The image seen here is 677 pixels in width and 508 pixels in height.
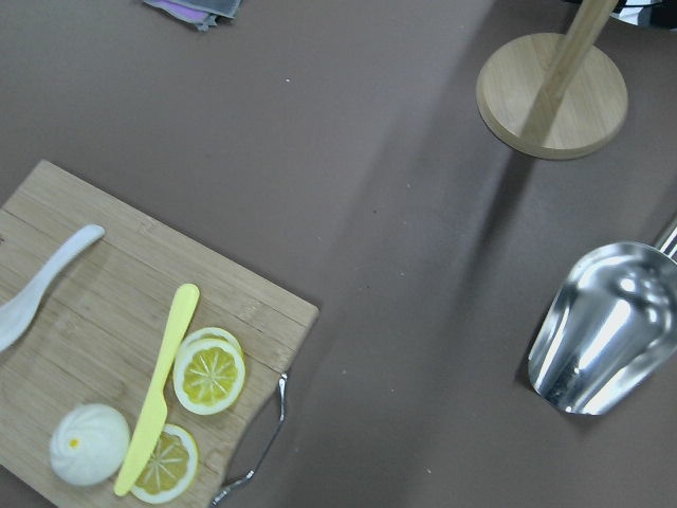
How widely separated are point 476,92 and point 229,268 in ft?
1.03

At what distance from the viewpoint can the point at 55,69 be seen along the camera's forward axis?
1.846ft

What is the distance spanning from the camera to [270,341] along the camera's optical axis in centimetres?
41.9

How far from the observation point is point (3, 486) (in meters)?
0.41

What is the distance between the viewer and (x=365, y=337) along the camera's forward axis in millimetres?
434

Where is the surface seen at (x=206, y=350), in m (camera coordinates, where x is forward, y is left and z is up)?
(0.405, 0.110, -0.082)

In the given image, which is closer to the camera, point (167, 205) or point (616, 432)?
point (616, 432)

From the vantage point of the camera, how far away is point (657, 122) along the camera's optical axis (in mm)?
490

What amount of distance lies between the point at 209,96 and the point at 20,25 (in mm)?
272

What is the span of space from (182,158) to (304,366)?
0.25 meters

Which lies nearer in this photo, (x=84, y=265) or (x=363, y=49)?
(x=84, y=265)

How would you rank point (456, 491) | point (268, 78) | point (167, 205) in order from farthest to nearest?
point (268, 78) → point (167, 205) → point (456, 491)

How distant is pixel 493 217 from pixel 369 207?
0.12 m

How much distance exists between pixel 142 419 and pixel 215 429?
5.9 centimetres

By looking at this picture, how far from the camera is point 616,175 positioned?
1.554 feet

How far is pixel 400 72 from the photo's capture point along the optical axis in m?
0.53

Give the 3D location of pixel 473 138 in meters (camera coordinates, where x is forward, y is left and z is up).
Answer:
(0.498, -0.136, 0.116)

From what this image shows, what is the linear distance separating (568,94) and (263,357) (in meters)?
0.39

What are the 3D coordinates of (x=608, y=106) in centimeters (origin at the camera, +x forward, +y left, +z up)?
(48.7, -26.8, 14.6)

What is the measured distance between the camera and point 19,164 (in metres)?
0.52

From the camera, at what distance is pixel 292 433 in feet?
1.34

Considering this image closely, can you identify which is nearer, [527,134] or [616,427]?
[616,427]

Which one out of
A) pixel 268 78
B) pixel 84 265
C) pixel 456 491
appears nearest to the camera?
pixel 456 491
